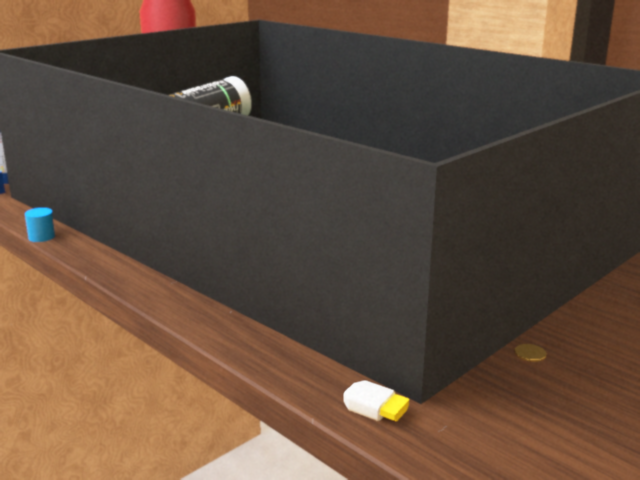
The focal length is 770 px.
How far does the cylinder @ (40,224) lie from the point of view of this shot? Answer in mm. 778 mm
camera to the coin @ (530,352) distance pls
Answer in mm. 587 mm
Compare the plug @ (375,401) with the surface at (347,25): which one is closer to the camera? The plug @ (375,401)
